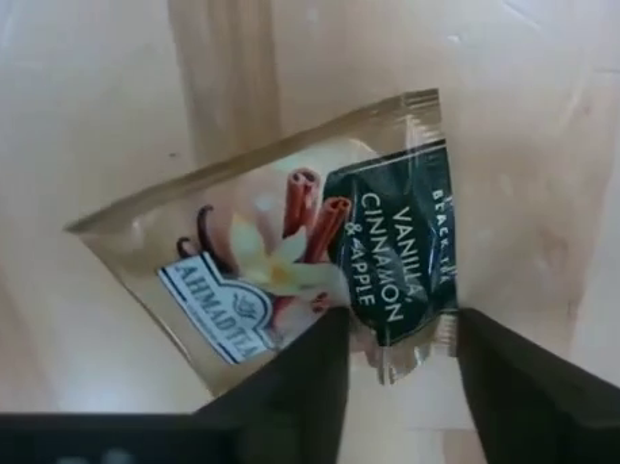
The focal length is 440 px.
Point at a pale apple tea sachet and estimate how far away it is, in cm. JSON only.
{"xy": [301, 229], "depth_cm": 8.0}
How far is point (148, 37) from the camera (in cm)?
7.4
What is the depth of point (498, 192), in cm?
8.3
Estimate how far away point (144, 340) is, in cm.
9.9
